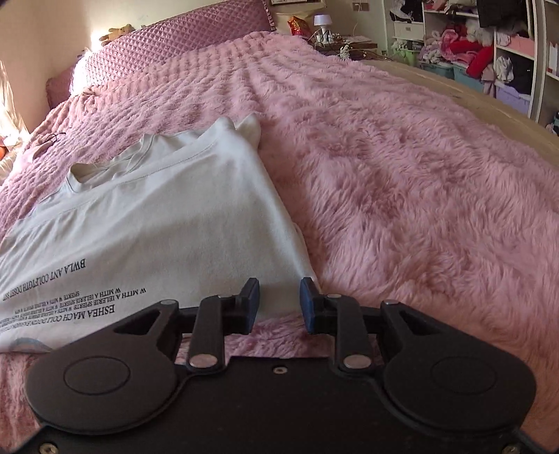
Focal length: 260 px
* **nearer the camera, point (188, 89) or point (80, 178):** Point (80, 178)
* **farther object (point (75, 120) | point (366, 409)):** Point (75, 120)
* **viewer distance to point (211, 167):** 23.2 centimetres
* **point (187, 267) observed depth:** 15.5 centimetres
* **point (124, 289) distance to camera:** 15.3 centimetres
